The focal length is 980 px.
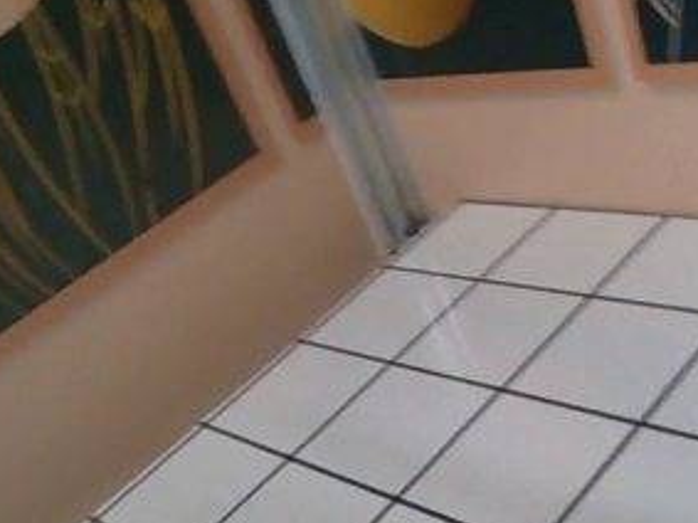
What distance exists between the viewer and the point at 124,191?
2.410 ft

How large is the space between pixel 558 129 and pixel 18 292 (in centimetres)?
40.0

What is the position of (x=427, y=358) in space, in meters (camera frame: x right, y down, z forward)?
(0.053, 0.066, 0.651)

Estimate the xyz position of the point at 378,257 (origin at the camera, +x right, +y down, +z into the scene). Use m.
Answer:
(0.027, -0.002, 0.893)

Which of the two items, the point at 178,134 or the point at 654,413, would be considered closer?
the point at 654,413

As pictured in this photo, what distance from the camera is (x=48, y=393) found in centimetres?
70.1

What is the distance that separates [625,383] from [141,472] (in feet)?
1.091

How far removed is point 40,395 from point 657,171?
1.512 feet

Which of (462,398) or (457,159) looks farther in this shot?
(457,159)

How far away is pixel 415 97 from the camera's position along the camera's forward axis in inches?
32.02

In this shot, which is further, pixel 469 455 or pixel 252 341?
pixel 252 341

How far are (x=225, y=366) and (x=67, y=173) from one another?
7.59 inches

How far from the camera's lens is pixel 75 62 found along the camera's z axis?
70.7 centimetres

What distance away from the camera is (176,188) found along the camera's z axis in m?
0.762

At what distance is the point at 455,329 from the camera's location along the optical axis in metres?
0.671

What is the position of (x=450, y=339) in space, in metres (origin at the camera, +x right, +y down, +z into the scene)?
(0.069, 0.053, 0.662)

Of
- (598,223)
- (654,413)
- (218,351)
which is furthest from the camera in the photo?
(218,351)

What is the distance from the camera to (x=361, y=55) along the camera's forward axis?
0.826 metres

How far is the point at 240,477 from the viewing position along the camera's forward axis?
0.618 m

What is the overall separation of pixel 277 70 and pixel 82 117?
0.172 m

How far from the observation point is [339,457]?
59.5cm

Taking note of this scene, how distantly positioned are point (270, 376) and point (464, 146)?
0.816 feet

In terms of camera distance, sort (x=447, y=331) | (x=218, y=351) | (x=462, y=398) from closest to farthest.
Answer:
(x=462, y=398)
(x=447, y=331)
(x=218, y=351)
